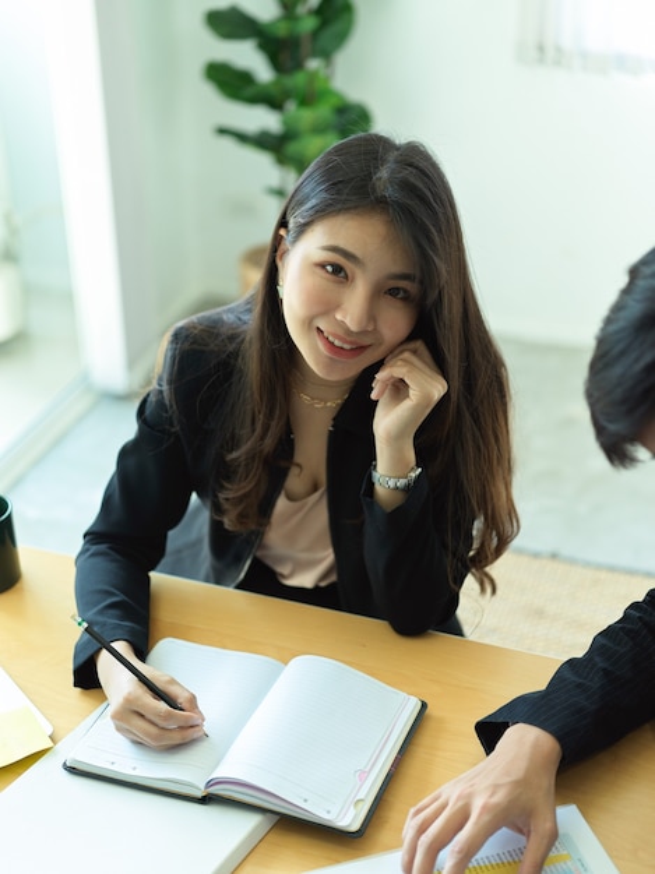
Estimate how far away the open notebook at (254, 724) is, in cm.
114.7
